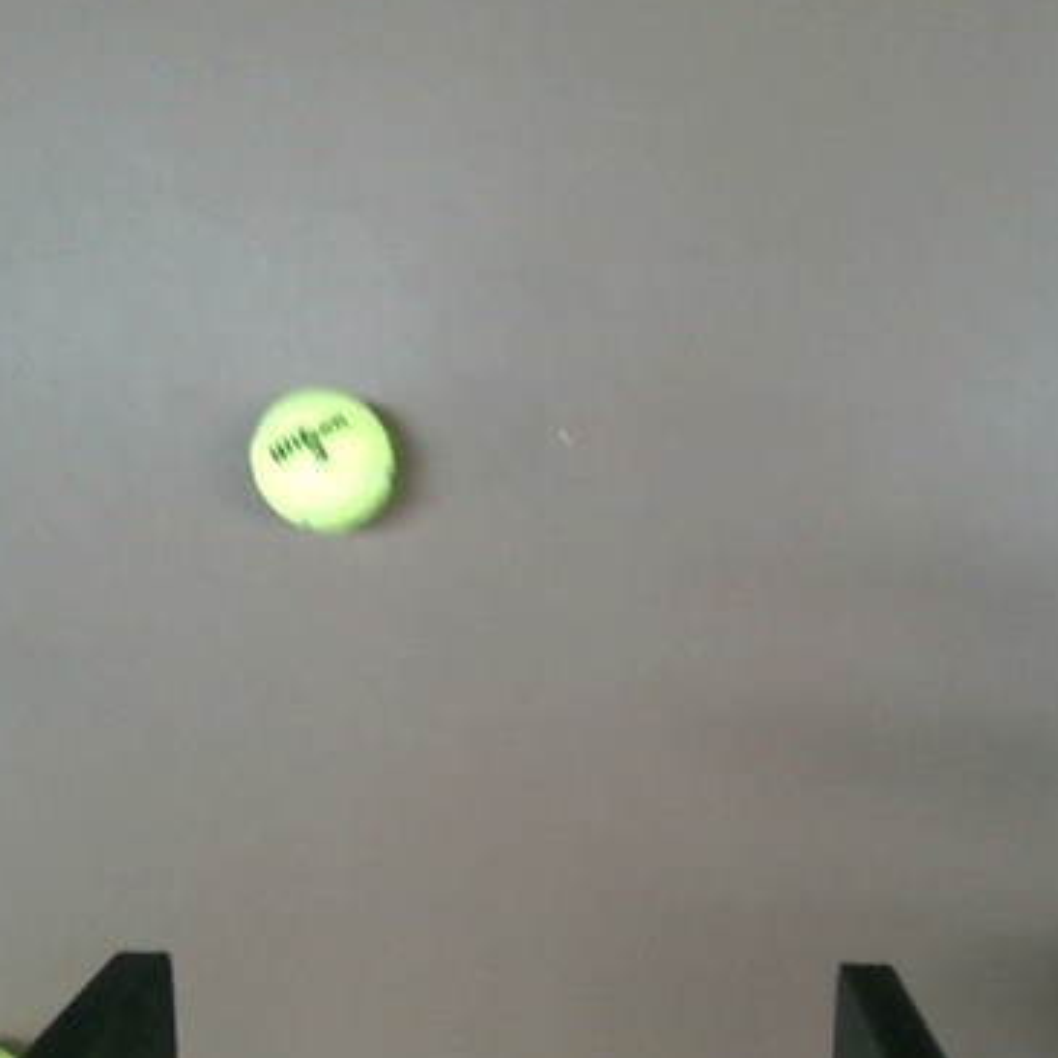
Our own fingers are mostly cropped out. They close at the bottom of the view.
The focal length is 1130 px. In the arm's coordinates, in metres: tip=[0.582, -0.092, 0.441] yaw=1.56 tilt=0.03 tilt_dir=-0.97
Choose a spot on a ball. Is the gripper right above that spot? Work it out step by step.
Ball: pixel (320, 442)
Going straight down, the gripper lands at: (581, 627)
Error right in the picture ≈ -0.122 m
Error up in the picture ≈ 0.100 m
Picture right, in the arm's axes = (cos(yaw), sin(yaw)) = (cos(1.56), sin(1.56)) = (0.011, 1.000)
Picture up, in the arm's axes = (-sin(yaw), cos(yaw)) = (-1.000, 0.011)
Move = error right × picture right + error up × picture up = -0.122 × (0.011, 1.000) + 0.100 × (-1.000, 0.011) = (-0.101, -0.121) m
Goal = tip + move = (0.582, -0.092) + (-0.101, -0.121) = (0.481, -0.213) m
Length of the move = √((-0.101)² + (-0.121)²) = 0.158 m
Lined up (within 0.02 m)? 0.158 ≥ 0.02, so no
